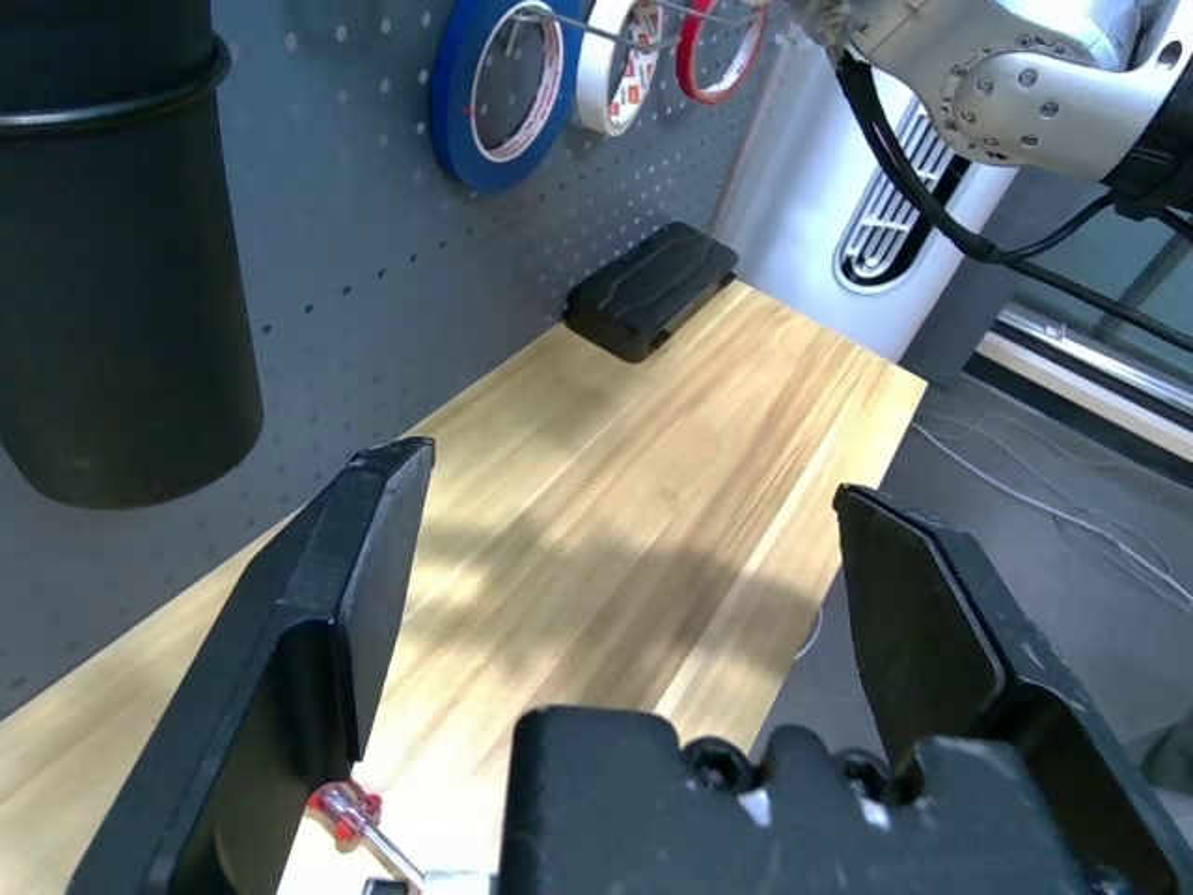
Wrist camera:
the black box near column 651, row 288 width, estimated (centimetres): 8.2
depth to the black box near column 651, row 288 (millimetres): 634
